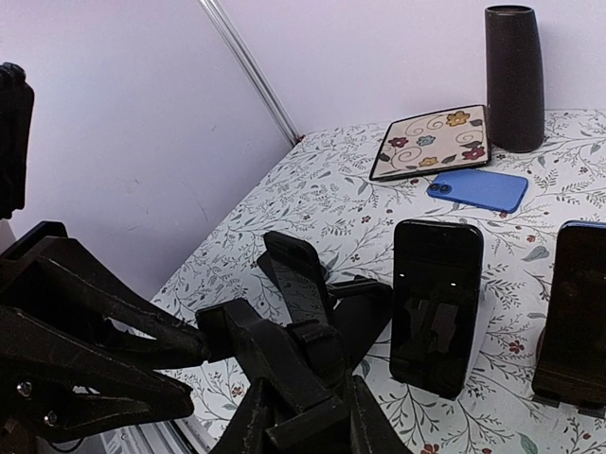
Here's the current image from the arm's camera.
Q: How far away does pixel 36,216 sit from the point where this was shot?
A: Approx. 52.2 cm
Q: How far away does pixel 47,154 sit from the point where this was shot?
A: Approx. 52.6 cm
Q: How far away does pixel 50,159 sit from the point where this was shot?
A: Approx. 53.2 cm
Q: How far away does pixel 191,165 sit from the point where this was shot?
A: Approx. 77.0 cm
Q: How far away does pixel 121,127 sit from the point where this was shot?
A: Approx. 63.6 cm
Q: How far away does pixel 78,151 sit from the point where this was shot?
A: Approx. 57.4 cm
